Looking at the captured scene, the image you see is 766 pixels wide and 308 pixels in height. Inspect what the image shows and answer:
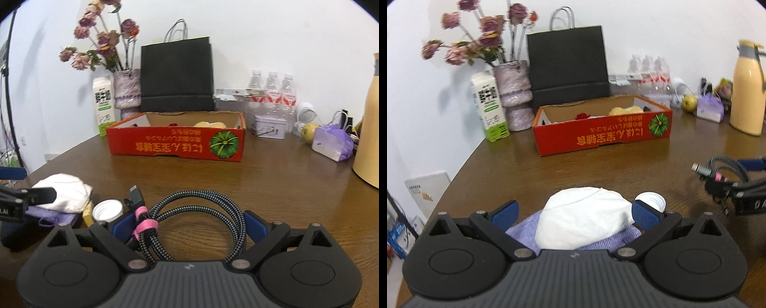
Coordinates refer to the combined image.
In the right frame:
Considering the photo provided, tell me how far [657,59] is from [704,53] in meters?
0.338

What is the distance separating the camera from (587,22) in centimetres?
53.4

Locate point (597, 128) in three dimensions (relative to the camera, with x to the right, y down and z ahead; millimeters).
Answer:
(45, -62, 369)

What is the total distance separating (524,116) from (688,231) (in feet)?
1.903

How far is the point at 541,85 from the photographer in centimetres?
53.2

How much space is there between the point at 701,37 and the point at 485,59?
98.5 centimetres

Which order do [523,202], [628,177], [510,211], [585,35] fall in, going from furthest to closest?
[585,35]
[628,177]
[523,202]
[510,211]

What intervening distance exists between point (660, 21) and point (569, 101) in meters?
0.571

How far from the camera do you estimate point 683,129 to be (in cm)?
44.0

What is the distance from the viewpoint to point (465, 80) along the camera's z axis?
0.572 meters

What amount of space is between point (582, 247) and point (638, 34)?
77.1cm

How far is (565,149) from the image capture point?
15.19 inches

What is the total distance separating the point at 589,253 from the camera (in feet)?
0.193

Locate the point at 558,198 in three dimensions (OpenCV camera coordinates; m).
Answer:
(-0.018, 0.043, 0.185)

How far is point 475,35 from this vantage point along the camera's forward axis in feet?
1.612

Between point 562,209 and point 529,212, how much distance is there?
95mm

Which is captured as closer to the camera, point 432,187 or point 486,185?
point 486,185

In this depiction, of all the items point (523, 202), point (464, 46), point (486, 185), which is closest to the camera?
point (523, 202)

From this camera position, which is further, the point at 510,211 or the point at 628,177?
the point at 628,177

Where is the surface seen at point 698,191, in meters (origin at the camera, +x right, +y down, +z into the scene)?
(0.190, 0.053, 0.221)

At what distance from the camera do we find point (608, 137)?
0.384 meters

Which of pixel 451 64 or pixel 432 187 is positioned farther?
pixel 432 187

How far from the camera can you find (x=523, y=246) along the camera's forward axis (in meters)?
0.063
